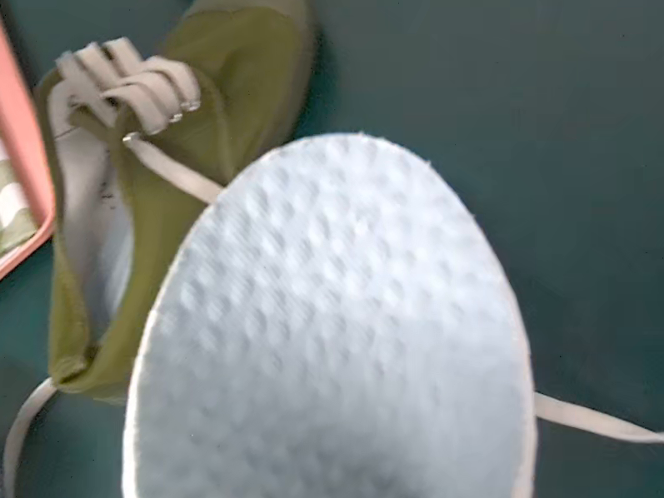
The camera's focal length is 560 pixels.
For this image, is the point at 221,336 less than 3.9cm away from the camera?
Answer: No.
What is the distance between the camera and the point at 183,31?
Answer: Around 35.5cm.
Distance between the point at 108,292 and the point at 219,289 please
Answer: Around 24.6cm.
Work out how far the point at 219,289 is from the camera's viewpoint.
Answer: Around 8.0cm.
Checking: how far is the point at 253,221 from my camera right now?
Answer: Around 8.3cm.
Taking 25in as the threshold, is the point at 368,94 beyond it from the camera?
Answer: No.
